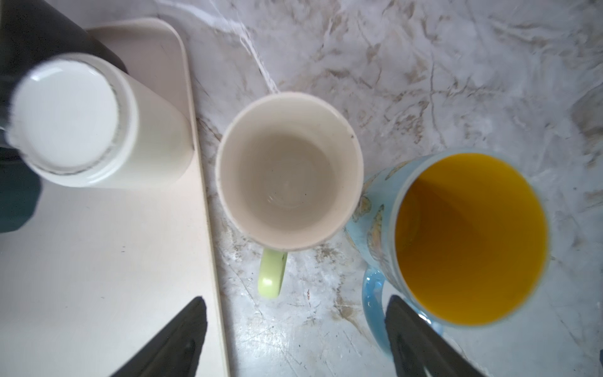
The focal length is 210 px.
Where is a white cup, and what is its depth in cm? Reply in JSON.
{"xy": [283, 190], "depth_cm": 21.8}
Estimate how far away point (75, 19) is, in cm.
21.7
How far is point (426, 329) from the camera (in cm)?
7.3
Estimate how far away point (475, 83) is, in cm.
22.6
